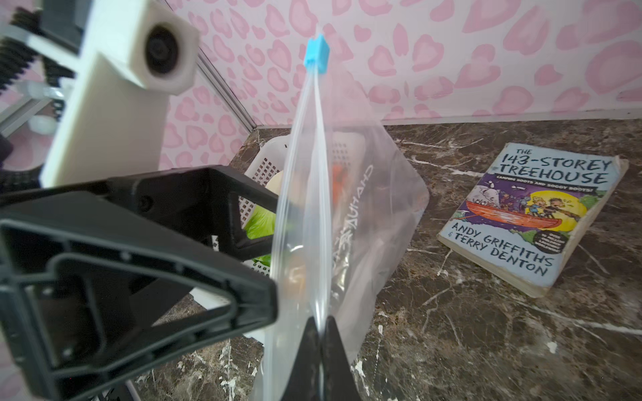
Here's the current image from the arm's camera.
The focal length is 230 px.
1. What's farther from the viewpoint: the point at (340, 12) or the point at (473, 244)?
point at (340, 12)
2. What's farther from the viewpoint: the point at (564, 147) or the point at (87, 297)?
point at (564, 147)
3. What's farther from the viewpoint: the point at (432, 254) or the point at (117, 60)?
point at (432, 254)
